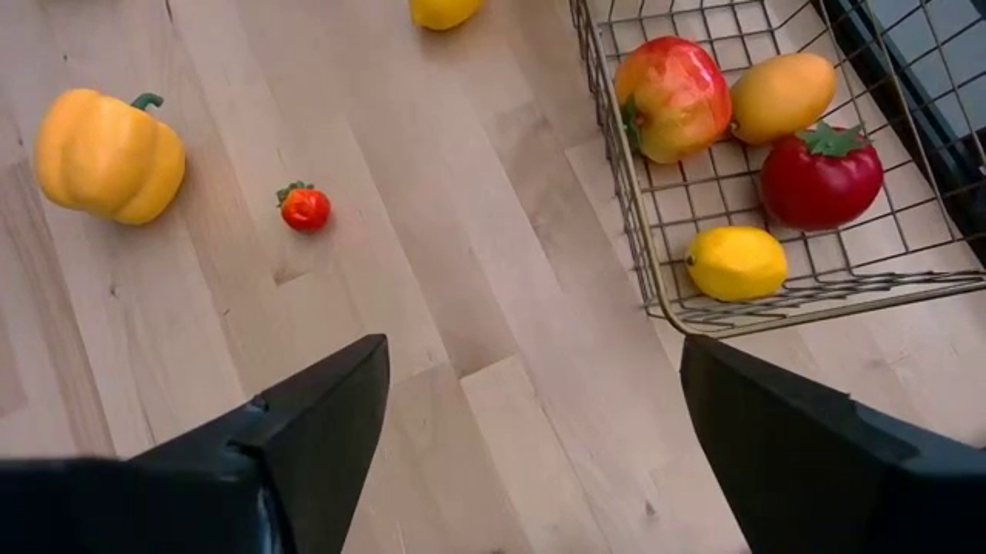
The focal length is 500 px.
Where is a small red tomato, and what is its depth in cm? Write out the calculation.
Pixel: (823, 170)
Edge pixels: (801, 133), (839, 224)
Size in pixels = sqrt((839 - 801)^2 + (224 - 133)^2) = 99 px
True size ≈ 6.4 cm
Depth = focal length * true size / size in pixels = 500 * 6.4 / 99 = 32.3 cm
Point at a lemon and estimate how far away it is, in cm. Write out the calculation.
Pixel: (734, 260)
Edge pixels: (686, 263), (786, 263)
Size in pixels = 786 - 686 = 100 px
True size ≈ 6.2 cm
Depth = focal length * true size / size in pixels = 500 * 6.2 / 100 = 31.0 cm
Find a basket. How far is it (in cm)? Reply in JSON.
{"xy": [898, 259], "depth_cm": 37.0}
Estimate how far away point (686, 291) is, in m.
0.364
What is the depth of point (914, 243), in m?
0.372
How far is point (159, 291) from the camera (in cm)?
36.2
